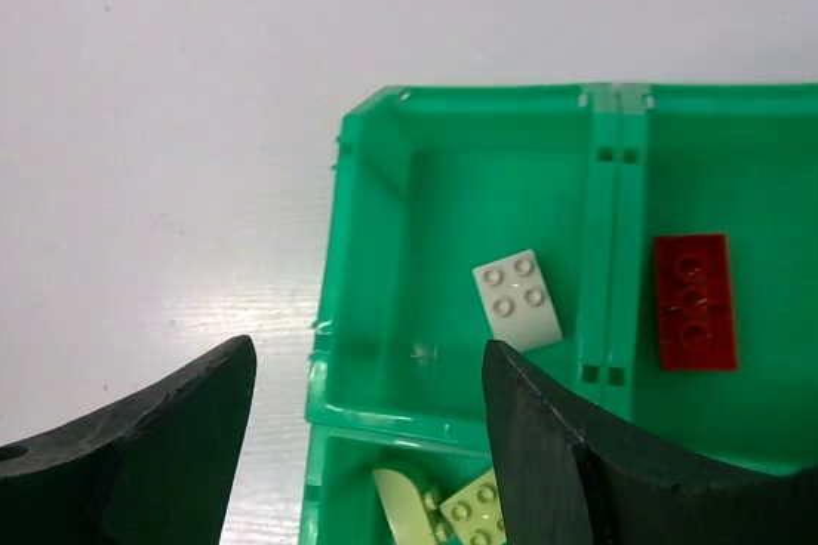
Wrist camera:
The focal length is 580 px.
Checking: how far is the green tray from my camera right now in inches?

11.5 in

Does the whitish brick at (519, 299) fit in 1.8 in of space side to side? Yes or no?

yes

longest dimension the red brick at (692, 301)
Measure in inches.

2.5 in

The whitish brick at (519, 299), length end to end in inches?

1.8 in

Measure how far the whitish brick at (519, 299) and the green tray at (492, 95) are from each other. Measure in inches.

4.1 in

